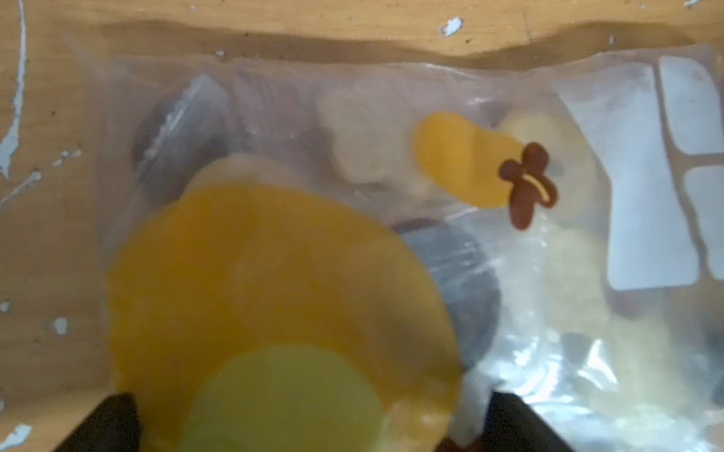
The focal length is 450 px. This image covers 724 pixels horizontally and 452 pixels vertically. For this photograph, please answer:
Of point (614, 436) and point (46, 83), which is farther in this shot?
point (614, 436)

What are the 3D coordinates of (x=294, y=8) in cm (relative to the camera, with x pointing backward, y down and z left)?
(-12.1, -5.9, 1.9)

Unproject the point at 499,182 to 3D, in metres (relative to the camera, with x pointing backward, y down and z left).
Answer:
(-0.113, -0.011, -0.032)

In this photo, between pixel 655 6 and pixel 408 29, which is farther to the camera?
pixel 655 6

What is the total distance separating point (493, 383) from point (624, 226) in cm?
5.5

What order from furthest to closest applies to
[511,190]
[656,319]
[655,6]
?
[655,6] → [656,319] → [511,190]

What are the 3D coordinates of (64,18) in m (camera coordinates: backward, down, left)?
(-0.105, -0.052, 0.080)

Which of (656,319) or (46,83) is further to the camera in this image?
(656,319)

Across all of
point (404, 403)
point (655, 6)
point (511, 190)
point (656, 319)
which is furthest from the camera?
point (655, 6)

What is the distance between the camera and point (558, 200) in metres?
0.121

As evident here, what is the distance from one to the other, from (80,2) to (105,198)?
0.050 metres

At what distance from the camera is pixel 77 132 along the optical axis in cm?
11.1

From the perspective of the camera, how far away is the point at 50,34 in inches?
4.12

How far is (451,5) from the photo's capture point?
135 millimetres

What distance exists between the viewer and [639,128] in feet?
0.429

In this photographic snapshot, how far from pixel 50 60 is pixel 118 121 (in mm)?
24

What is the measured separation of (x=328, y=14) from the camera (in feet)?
0.409

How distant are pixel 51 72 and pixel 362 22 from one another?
8.8cm

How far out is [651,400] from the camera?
135 millimetres

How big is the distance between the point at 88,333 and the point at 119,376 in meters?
0.042

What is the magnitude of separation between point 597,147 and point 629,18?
58 mm

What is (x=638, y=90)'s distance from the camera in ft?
0.430

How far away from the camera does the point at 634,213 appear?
131 millimetres
